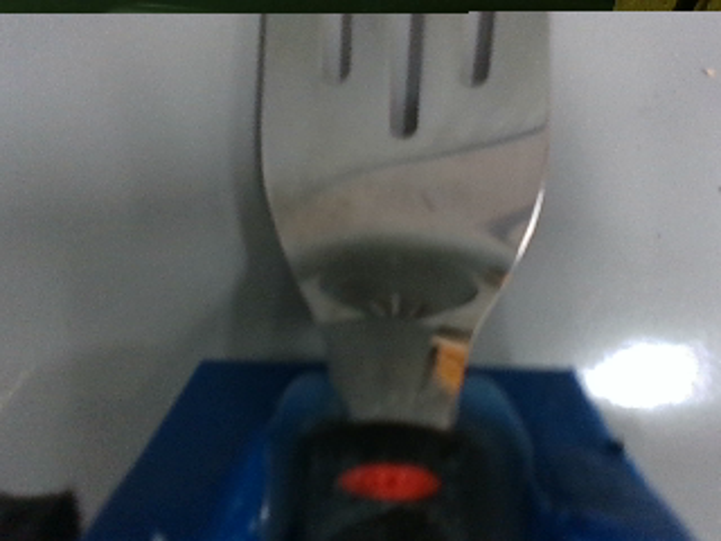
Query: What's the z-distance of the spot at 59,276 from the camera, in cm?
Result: 10.6 centimeters
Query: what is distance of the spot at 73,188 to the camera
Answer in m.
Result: 0.108 meters
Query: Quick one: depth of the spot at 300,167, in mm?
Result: 100 millimeters
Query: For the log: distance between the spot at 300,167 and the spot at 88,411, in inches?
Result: 1.9 inches
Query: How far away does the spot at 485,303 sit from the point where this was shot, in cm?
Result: 9.6 centimeters
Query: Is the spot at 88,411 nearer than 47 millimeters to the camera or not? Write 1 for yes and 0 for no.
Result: 0
